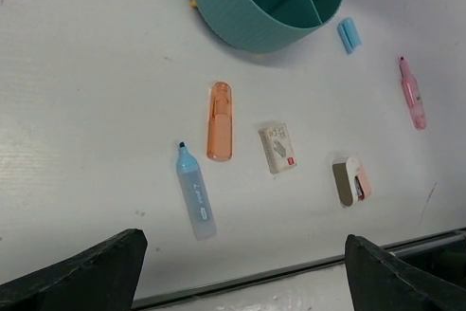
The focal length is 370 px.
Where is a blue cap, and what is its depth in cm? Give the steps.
Location: (347, 28)
Edge pixels: (343, 20), (355, 49)
Size in the image = sqrt((355 - 343)^2 + (49 - 20)^2) = 31 px
True size ≈ 4.1 cm
Depth = focal length * true size / size in the image = 370 * 4.1 / 31 = 48.9 cm
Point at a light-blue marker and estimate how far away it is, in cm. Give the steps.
Location: (187, 167)
Edge pixels: (180, 142), (207, 237)
Size in the image = sqrt((207 - 180)^2 + (237 - 142)^2) = 99 px
True size ≈ 10.4 cm
Depth = focal length * true size / size in the image = 370 * 10.4 / 99 = 38.9 cm
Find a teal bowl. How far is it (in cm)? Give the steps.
Location: (252, 20)
Edge pixels: (199, 10), (336, 10)
Size in the image = 336 - 199 = 137 px
True size ≈ 14.1 cm
Depth = focal length * true size / size in the image = 370 * 14.1 / 137 = 38.1 cm
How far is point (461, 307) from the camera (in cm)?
7.4
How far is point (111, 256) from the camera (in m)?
0.119
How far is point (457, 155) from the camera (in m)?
0.661
